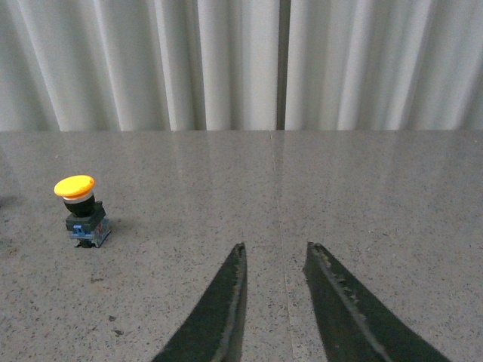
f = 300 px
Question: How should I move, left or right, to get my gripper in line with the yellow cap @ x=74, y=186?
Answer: Easy: left.

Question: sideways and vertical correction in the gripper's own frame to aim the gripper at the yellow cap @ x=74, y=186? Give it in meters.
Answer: The gripper should go 0.181 meters left and 0.086 meters down.

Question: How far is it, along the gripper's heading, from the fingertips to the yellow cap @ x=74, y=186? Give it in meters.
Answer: It's 0.189 meters.

